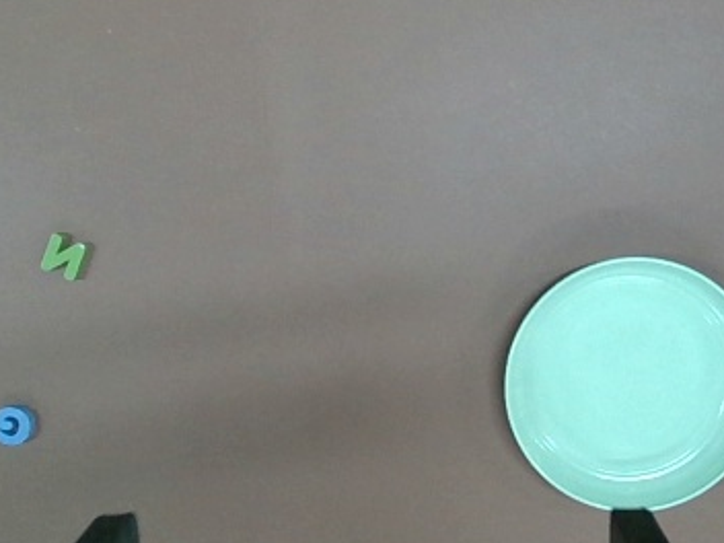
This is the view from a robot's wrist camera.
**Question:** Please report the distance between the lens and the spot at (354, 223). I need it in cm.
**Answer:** 62.5 cm.

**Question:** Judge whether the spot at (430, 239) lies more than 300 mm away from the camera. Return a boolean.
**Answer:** True

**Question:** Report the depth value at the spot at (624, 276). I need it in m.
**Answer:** 0.601 m.

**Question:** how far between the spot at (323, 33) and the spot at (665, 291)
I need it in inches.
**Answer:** 13.0 in.

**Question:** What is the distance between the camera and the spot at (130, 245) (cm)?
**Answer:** 64.6 cm.

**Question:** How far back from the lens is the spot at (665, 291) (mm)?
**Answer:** 600 mm.

